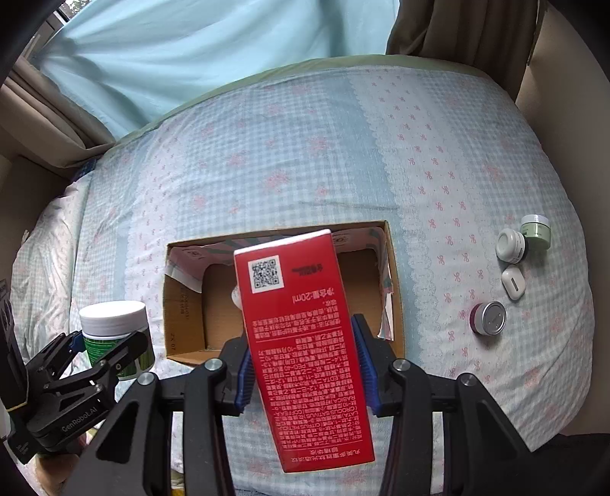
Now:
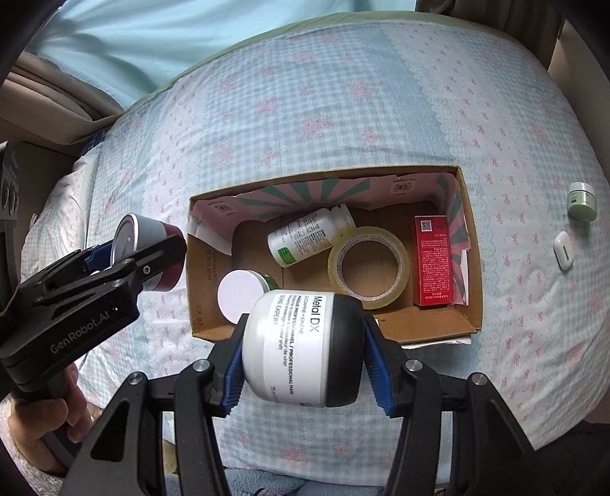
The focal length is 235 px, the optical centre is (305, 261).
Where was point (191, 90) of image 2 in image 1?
[174, 134]
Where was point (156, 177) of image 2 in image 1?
[141, 216]
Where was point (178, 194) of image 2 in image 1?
[159, 234]
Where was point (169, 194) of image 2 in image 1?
[151, 234]
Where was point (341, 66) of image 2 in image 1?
[304, 120]
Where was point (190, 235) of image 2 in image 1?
[166, 275]
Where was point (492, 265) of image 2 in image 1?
[432, 303]
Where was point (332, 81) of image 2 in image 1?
[295, 136]
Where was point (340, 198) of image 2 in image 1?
hidden
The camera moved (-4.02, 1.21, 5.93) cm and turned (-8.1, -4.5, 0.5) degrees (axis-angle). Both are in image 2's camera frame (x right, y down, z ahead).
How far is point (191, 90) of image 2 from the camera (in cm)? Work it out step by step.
In image 1: (174, 134)
Lens distortion: too large to triangulate
Depth by eye ≈ 42.3 cm
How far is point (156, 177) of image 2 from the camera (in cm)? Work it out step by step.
In image 1: (141, 216)
Lens distortion: too large to triangulate
Depth by eye ≈ 42.1 cm
